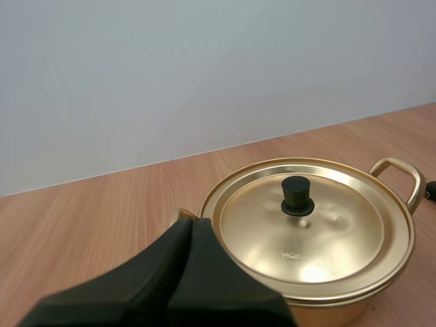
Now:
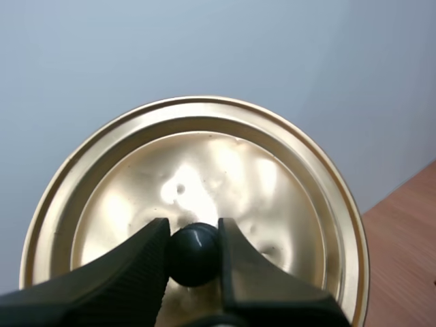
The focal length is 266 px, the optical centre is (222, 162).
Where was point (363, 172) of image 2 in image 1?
[370, 64]
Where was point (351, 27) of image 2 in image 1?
out of view
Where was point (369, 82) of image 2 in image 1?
out of view
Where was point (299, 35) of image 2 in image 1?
out of view
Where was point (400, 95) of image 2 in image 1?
out of view
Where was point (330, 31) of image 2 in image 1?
out of view
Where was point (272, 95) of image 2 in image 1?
out of view
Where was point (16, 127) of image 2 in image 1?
out of view
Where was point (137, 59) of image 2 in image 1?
out of view
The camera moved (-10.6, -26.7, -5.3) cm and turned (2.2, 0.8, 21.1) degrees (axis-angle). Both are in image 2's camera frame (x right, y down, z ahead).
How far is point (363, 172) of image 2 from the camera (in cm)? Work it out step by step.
Match in image 1: (370, 64)
Lens distortion: small
With the camera's turn undone = (370, 64) rotated by (-2.2, -0.8, -21.1) degrees = (321, 31)
Parallax in y = 31 − 172 = -141 px
Pixels from centre = 31 − 162 = -131 px
Depth = (focal length × move down − pixels from centre × move ahead) ÷ parallax = (266 × (-26.7) − (-131) × (-5.3)) ÷ (-141) = (-7102.2 − 694.3) ÷ (-141) = -7796.5 ÷ (-141) = 55.3 cm
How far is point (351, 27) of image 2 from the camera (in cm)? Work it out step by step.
Match in image 1: out of view, so can't triangulate
Estimated depth ≈ 40.4 cm
